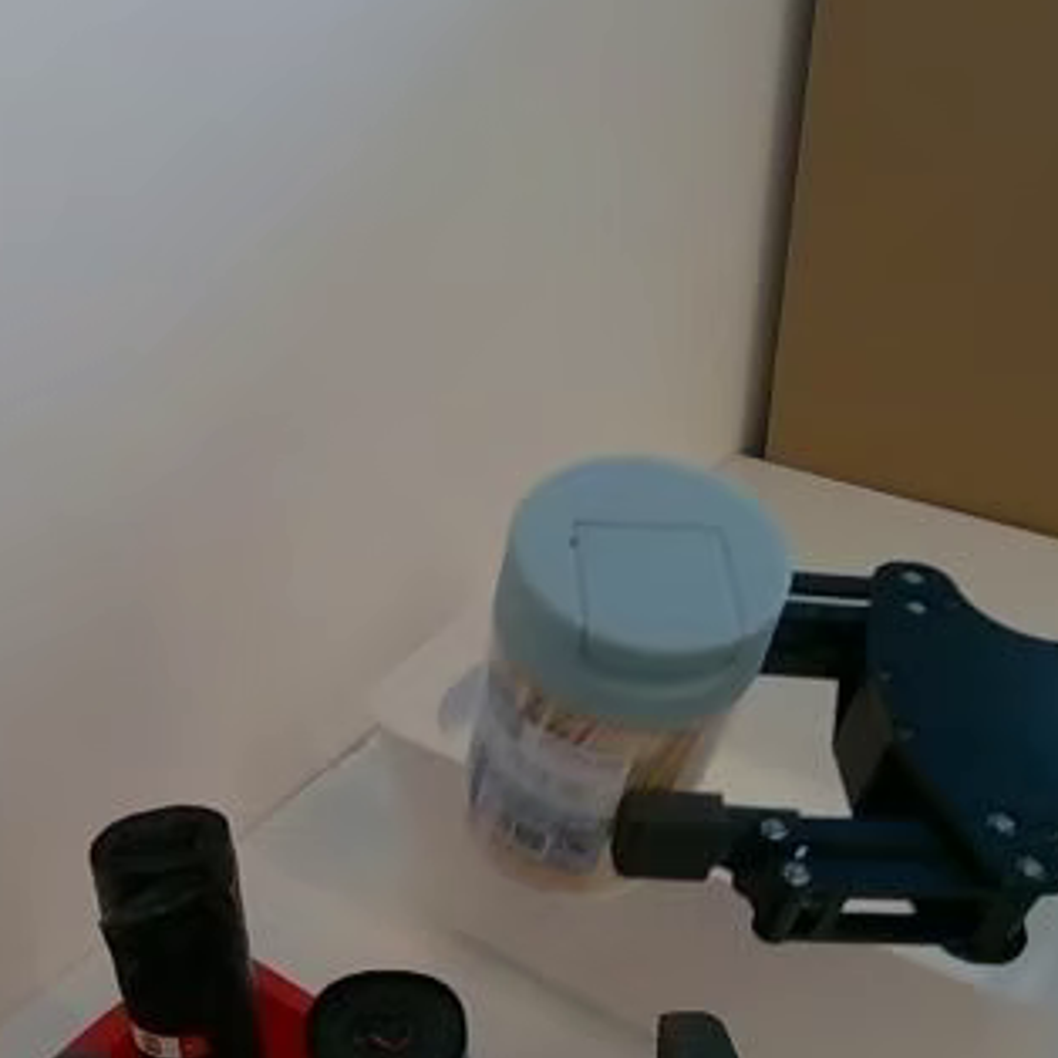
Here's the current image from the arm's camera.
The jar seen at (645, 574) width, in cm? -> The jar seen at (645, 574): about 4.4 cm.
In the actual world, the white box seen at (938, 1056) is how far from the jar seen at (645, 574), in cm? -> Roughly 30.8 cm in a straight line.
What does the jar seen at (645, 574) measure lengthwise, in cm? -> It's 9.0 cm long.
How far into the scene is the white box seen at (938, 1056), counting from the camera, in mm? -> 450 mm from the camera.
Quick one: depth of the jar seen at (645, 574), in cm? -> It's about 23.1 cm away.
